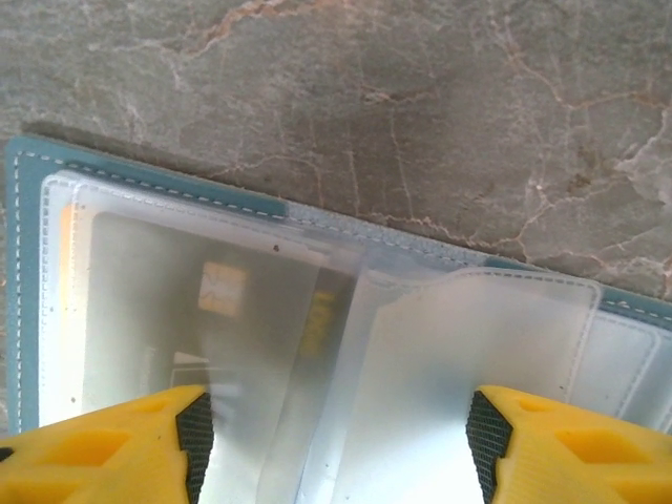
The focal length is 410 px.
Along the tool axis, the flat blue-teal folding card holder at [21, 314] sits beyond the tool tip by 0.8 cm.
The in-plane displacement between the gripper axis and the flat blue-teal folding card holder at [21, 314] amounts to 7.3 cm to the left and 1.8 cm up.
